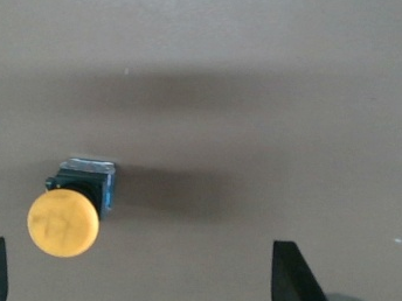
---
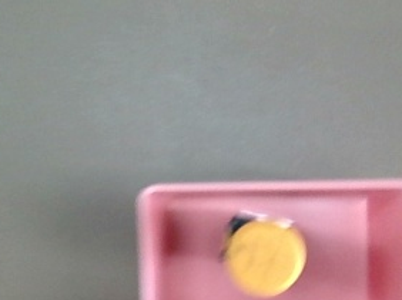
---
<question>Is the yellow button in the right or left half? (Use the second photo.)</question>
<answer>Right.</answer>
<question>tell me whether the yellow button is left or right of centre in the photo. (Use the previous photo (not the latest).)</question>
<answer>Left.</answer>
